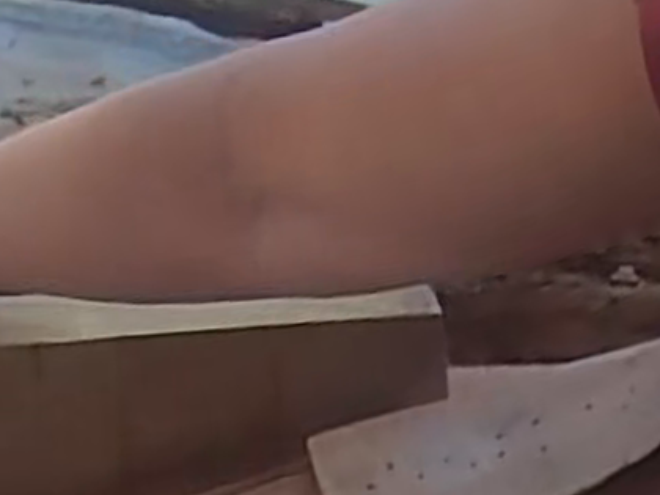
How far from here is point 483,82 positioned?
0.300 m

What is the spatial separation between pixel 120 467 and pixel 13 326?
0.084m

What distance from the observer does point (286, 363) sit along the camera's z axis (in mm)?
522

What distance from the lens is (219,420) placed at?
21.01 inches

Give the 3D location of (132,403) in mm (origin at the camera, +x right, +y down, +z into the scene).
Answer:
(-85, 67, 519)

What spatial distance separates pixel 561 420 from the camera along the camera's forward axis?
528mm

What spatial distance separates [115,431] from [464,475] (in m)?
0.151

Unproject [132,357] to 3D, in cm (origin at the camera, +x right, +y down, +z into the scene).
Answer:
(-8.2, 4.6, 50.6)

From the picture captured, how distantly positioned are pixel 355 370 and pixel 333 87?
224 mm

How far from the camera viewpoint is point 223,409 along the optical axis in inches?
20.91

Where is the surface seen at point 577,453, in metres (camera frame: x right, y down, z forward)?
(0.105, 0.087, 0.518)

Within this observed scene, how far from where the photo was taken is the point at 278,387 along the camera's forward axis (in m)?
0.529

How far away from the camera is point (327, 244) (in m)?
0.338

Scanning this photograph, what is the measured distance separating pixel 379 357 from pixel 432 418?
0.125ft

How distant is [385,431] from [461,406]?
3.5 cm

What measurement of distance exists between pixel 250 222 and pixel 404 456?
0.204 meters

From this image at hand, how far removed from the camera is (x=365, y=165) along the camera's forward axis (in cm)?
31.8

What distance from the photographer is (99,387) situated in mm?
512

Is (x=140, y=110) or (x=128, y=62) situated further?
(x=128, y=62)
